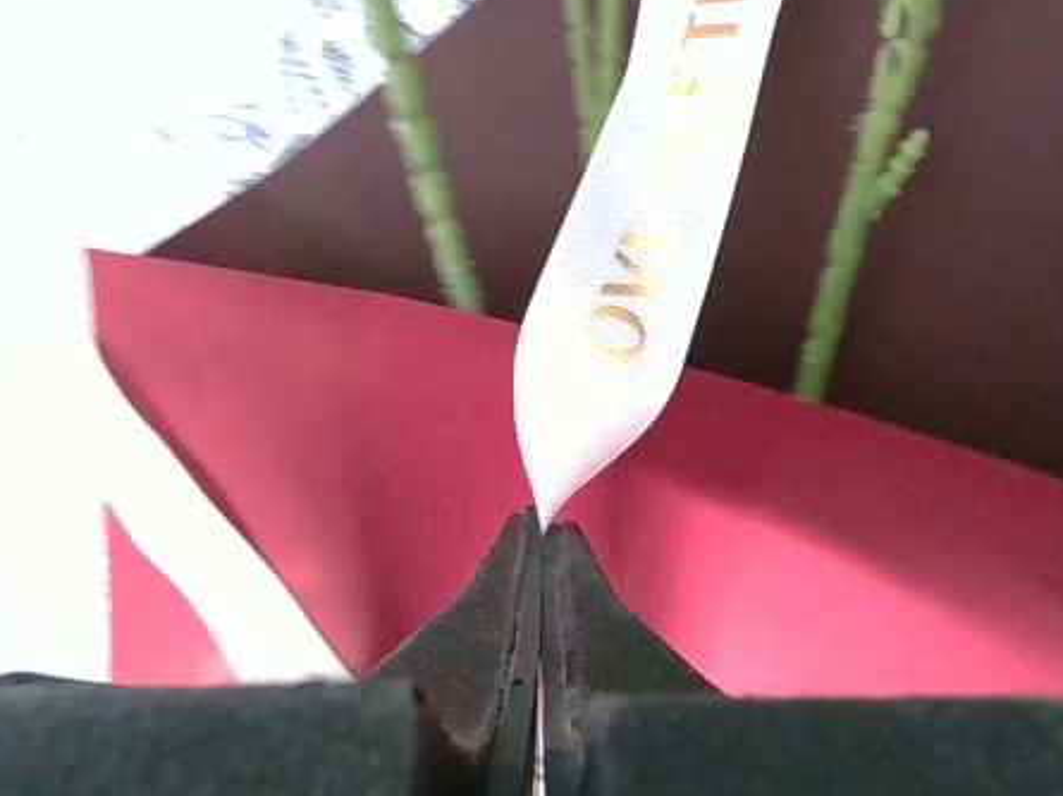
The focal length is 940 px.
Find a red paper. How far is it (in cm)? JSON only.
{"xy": [815, 550], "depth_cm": 13.6}
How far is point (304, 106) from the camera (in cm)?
23.0
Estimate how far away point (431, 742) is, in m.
0.039
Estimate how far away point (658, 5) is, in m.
0.151
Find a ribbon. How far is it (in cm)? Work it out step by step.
Pixel: (607, 331)
Opposite edges: (591, 157), (730, 200)
Span in pixels = √((730 - 591)² + (200 - 157)²) = 145 px
Physical span ≈ 2.3 cm
Depth = focal length × physical span / span in pixels = 940 × 2.3 / 145 = 14.9 cm
